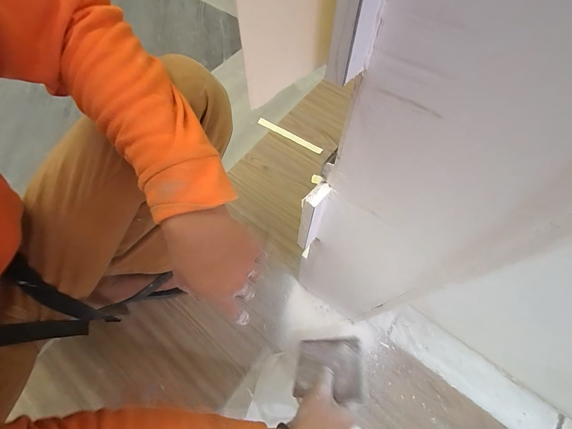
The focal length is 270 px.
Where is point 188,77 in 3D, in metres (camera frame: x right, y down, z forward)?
(-0.108, -0.152, 0.301)

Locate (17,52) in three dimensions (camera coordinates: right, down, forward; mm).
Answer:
(-218, -132, 220)

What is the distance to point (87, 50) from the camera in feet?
0.81

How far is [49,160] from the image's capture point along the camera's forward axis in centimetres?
34.4

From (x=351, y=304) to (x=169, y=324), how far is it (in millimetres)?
365

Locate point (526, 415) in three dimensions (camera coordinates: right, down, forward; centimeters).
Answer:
(41.9, 35.0, 47.4)

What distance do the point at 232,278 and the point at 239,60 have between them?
859 mm

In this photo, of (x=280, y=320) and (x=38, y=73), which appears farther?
(x=280, y=320)

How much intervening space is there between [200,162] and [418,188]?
0.18 metres

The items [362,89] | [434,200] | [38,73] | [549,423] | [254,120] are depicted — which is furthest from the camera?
[254,120]

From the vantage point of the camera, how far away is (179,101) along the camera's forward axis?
0.918ft

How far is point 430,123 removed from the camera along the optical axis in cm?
11.5

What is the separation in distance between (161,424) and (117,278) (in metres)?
0.29

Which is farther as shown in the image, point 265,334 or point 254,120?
point 254,120

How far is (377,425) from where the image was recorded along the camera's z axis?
469 mm

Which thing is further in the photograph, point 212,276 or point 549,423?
point 549,423

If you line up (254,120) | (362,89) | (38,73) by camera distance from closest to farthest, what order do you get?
1. (362,89)
2. (38,73)
3. (254,120)

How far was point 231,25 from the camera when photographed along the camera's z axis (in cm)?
96.8

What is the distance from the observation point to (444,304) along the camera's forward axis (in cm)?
49.0

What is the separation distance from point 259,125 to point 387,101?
2.263 ft

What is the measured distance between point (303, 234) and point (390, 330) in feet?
1.29

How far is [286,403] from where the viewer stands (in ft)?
1.61

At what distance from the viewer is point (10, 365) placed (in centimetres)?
32.2
